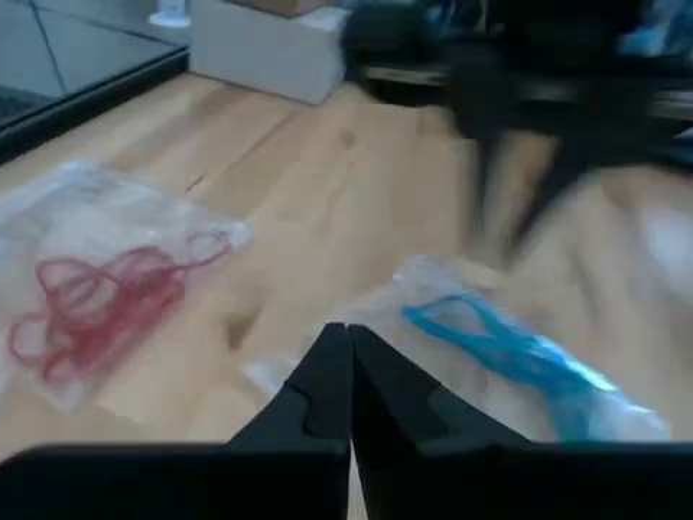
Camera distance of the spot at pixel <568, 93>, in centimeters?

18.3 cm from the camera.

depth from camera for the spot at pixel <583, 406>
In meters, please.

It's 0.252 m away.

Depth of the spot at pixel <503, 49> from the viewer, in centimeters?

Roughly 19.1 cm from the viewpoint.

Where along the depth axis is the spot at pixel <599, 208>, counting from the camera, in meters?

Maybe 0.457 m.

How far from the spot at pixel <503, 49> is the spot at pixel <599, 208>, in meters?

Estimated: 0.320 m.

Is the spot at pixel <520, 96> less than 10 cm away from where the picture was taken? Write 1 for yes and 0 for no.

0

